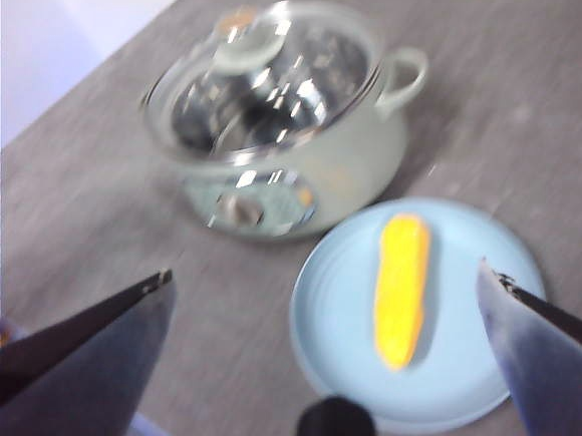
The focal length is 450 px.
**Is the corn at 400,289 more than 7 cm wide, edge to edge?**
No

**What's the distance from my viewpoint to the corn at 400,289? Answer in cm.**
The corn at 400,289 sits 35.7 cm from the camera.

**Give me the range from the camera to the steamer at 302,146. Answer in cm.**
Looking through the camera, the steamer at 302,146 is about 36.1 cm away.

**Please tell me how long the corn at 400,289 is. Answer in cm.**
The longest visible dimension of the corn at 400,289 is 13.0 cm.

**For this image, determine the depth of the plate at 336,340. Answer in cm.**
The plate at 336,340 lies at roughly 37.8 cm from the camera.

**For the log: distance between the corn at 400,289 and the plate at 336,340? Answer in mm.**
In the real scene, the corn at 400,289 and the plate at 336,340 are separated by 72 mm, point to point.

